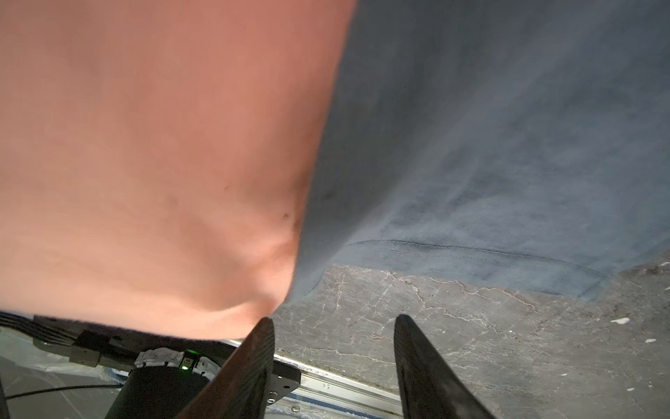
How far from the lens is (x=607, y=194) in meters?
0.115

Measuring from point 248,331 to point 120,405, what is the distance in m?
0.139

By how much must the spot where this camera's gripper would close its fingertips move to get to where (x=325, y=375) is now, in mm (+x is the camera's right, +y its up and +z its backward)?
(-8, -109, -134)

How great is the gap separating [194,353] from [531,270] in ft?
0.820

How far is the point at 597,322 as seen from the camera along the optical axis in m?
0.179

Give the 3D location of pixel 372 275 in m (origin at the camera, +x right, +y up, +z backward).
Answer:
(0.024, -0.044, -0.148)

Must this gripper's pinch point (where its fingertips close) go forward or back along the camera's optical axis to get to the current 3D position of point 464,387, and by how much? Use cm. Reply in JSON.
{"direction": "back", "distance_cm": 3.1}

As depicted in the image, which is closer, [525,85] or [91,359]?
[525,85]

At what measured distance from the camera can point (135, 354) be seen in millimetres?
199

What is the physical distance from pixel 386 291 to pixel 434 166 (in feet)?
0.288

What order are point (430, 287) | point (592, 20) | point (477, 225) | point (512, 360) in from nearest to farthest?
point (592, 20) < point (477, 225) < point (430, 287) < point (512, 360)

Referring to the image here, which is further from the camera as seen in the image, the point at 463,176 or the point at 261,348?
the point at 463,176

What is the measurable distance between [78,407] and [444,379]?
37.8 centimetres

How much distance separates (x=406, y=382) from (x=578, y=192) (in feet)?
0.389

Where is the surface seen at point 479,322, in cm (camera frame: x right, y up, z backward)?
(11.1, -8.7, -17.8)

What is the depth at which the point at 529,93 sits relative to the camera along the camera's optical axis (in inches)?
3.56

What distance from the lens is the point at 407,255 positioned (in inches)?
5.45

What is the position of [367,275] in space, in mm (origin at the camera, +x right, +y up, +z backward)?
(21, -45, -148)

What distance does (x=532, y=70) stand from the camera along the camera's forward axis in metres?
0.086

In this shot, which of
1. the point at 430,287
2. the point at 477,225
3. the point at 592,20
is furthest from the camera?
the point at 430,287

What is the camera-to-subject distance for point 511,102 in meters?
0.092

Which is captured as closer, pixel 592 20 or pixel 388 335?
pixel 592 20

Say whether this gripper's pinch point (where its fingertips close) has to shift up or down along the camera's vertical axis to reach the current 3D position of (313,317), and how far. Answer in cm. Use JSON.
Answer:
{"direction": "down", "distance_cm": 3.0}

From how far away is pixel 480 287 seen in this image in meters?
0.155

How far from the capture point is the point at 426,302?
16.4 cm

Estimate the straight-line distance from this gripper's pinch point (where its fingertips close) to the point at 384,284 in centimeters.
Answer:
6.7

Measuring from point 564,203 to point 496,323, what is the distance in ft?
0.349
